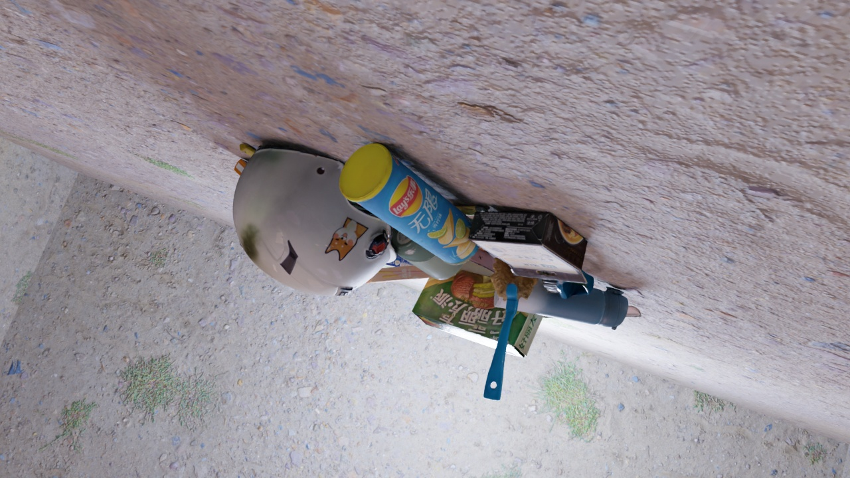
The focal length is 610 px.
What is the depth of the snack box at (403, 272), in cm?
112.9
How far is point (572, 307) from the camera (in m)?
1.00
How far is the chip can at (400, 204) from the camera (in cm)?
74.8
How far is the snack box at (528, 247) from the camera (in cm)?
78.3
